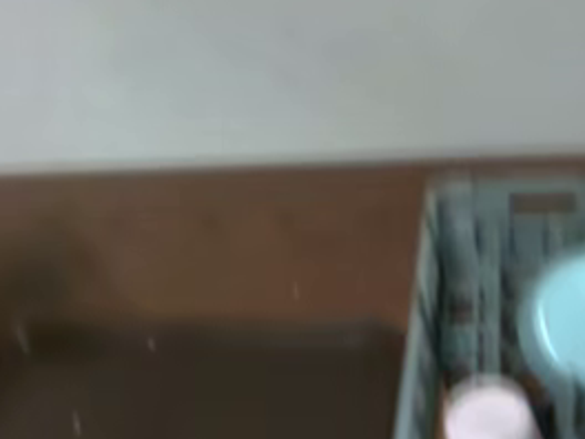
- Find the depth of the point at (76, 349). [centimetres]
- 71.3 centimetres
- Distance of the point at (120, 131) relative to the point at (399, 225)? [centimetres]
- 37.5 centimetres
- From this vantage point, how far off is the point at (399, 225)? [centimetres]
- 76.1 centimetres
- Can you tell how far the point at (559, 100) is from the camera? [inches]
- 29.5 inches
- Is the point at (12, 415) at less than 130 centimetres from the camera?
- Yes
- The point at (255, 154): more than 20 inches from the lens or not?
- Yes
